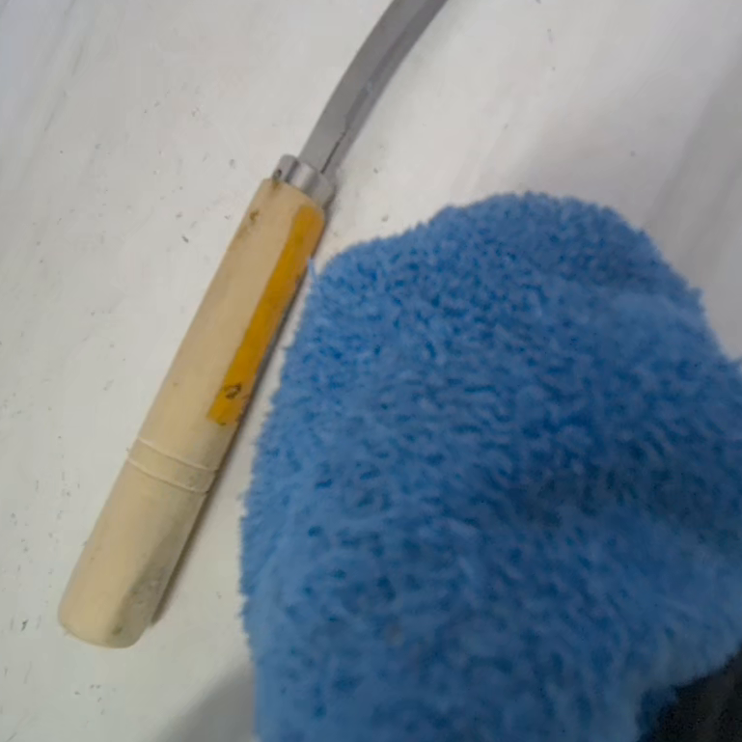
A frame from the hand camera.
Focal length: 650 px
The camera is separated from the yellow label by 18.5 cm.
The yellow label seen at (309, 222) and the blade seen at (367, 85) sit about 4.4 cm from each other.
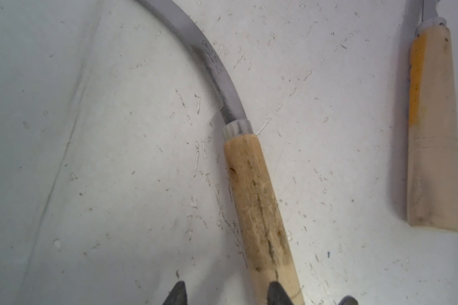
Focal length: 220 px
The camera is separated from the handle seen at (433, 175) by 12.4 cm.
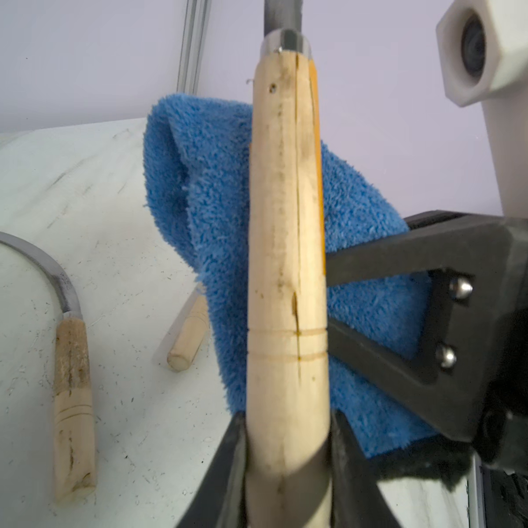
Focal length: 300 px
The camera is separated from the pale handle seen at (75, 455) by 19.1 cm.
